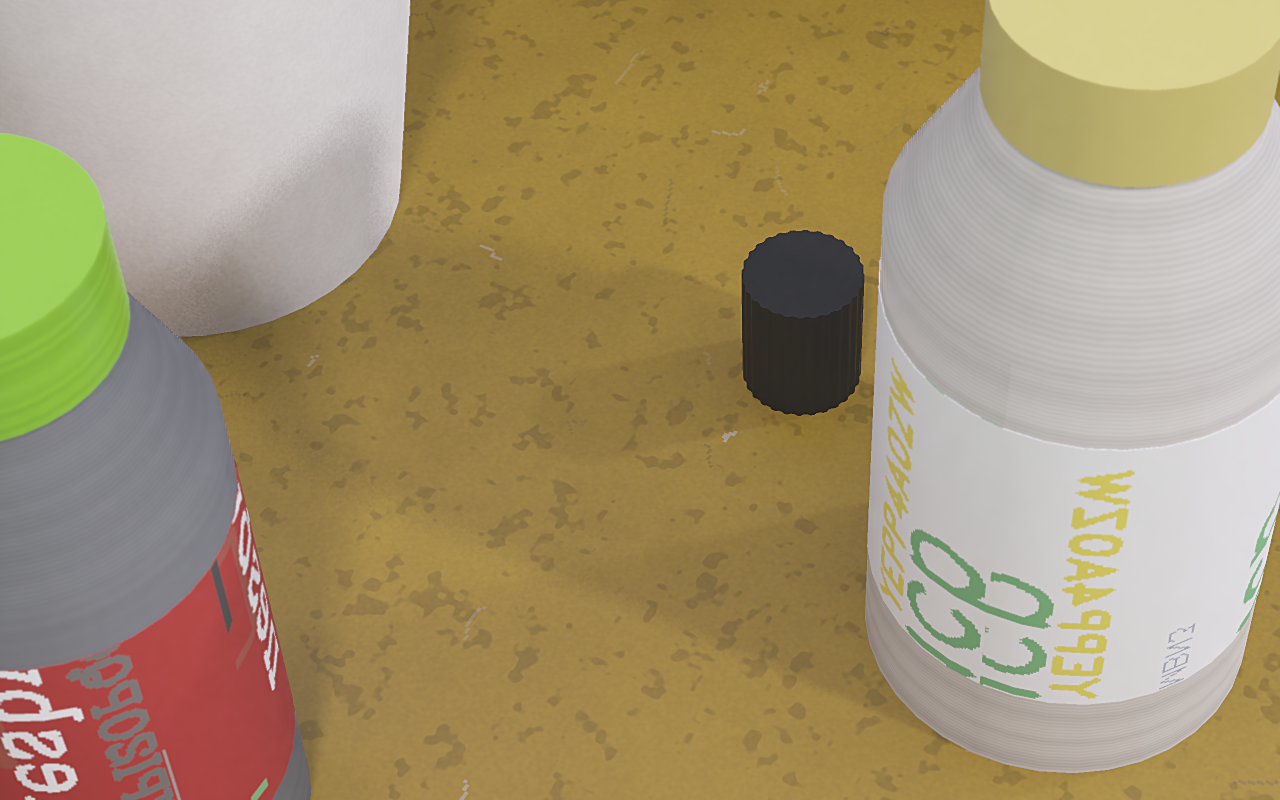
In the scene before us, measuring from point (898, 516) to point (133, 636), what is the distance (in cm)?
9.1

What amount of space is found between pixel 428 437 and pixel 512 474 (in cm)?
1.4

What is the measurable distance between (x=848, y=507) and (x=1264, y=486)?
7.2 cm

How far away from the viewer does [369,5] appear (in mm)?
344

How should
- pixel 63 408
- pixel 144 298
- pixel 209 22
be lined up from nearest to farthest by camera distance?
pixel 63 408 → pixel 209 22 → pixel 144 298

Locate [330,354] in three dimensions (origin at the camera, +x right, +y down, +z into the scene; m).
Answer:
(-0.044, -0.007, 0.373)

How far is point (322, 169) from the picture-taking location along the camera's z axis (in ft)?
1.18

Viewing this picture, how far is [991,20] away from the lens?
259mm

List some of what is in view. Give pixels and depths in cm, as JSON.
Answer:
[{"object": "bottle", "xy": [1080, 381], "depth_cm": 26.8}]

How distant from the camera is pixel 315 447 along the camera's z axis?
1.187ft

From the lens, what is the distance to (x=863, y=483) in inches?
13.93

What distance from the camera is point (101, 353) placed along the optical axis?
252mm

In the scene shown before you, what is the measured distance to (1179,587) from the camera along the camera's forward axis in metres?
0.30

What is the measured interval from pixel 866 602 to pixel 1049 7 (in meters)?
0.10

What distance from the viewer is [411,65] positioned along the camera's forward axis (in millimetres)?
413

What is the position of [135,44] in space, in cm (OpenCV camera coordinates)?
(-6.2, -4.4, 32.3)

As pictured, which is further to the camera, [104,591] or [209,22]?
[209,22]

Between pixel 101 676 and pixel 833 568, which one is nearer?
pixel 101 676
